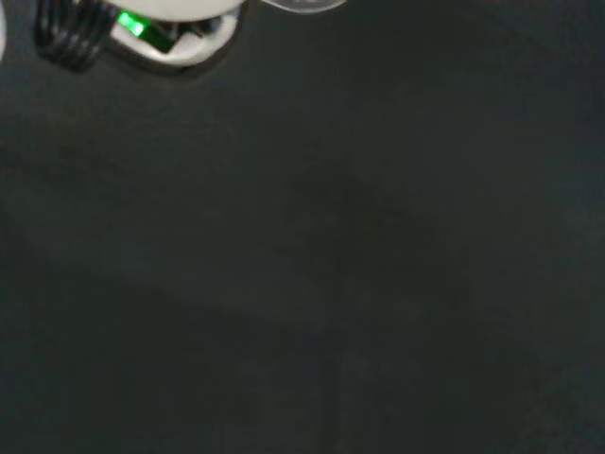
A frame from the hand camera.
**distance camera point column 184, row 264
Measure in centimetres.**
35.2cm

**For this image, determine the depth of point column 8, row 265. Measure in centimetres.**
30.6cm

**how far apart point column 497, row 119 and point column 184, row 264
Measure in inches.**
14.2in

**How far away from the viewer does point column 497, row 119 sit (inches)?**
22.3in

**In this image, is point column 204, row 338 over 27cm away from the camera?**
Yes

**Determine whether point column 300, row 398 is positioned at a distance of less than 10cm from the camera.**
No

